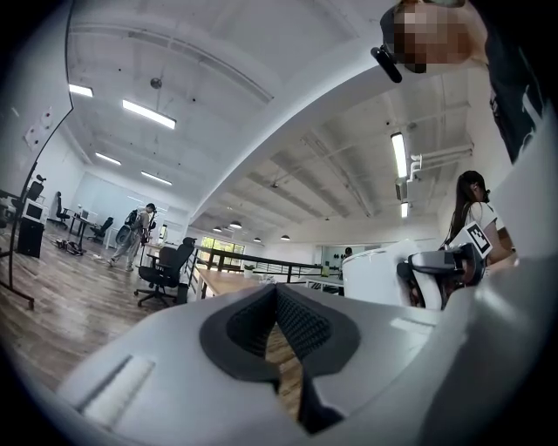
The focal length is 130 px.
The point at (168, 283) vs the point at (280, 253), which is nearer the lens? Reply in plain English. Measured from the camera, the closer of the point at (168, 283) and the point at (280, 253) is the point at (168, 283).
The point at (225, 205) vs the point at (330, 185), which is nearer the lens? Reply in plain English. Measured from the camera, the closer of the point at (225, 205) and the point at (330, 185) is the point at (330, 185).
The point at (167, 220) vs the point at (230, 275), which is nearer the lens? Reply in plain English. Measured from the camera, the closer of the point at (167, 220) and the point at (230, 275) is the point at (230, 275).
